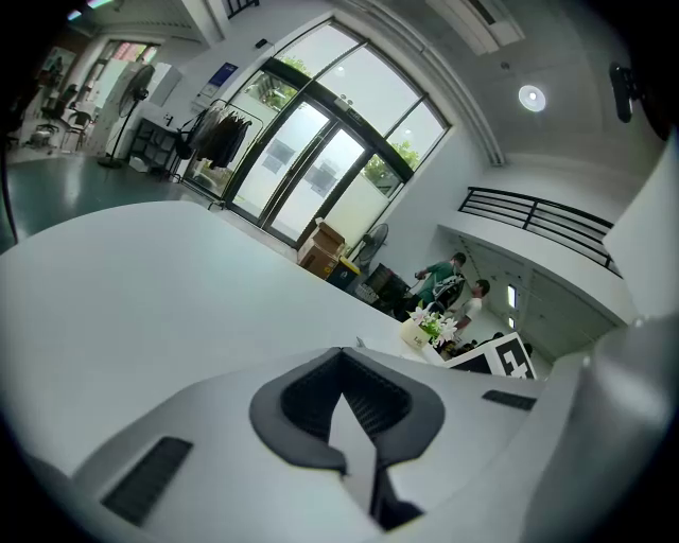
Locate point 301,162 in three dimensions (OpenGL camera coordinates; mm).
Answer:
(-654, 1835, -2370)

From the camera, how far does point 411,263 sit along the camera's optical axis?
3.412 meters

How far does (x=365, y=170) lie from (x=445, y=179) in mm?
1726

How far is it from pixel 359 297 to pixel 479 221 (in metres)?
2.703

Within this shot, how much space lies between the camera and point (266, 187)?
7.925 feet

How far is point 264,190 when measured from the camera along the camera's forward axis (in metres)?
2.428

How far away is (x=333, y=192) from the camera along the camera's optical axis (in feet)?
8.856

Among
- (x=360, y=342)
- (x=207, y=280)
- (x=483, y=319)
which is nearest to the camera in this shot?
(x=207, y=280)

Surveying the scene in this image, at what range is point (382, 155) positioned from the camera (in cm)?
255.7

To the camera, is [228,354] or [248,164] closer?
[228,354]

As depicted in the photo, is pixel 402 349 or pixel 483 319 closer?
pixel 402 349

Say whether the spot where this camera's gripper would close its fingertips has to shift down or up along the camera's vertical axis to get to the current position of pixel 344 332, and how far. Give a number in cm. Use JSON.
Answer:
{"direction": "down", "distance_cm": 8.8}

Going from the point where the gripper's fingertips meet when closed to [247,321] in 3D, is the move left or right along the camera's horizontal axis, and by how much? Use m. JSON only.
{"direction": "left", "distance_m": 0.143}

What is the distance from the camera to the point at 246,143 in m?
1.949

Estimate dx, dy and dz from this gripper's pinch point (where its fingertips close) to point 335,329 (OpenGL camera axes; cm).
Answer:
(-1.9, -7.6, -23.6)

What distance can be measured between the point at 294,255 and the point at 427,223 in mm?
2754

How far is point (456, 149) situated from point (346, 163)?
2.498 m

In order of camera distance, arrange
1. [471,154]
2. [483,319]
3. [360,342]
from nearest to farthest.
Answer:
[360,342], [471,154], [483,319]

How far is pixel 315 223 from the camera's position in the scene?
9.421 feet

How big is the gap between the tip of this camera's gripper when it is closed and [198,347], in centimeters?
16.3

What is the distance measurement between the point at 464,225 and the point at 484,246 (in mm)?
792

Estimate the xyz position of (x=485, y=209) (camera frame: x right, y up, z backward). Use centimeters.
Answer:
(295.8, 126.8, -250.5)

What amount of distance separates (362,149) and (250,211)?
228.8cm

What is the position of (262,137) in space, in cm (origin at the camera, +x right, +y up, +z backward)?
(-126.4, 217.6, -200.0)

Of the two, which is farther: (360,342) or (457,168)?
(457,168)

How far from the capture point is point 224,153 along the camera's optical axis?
1.569m

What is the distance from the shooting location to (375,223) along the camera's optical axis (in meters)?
3.114
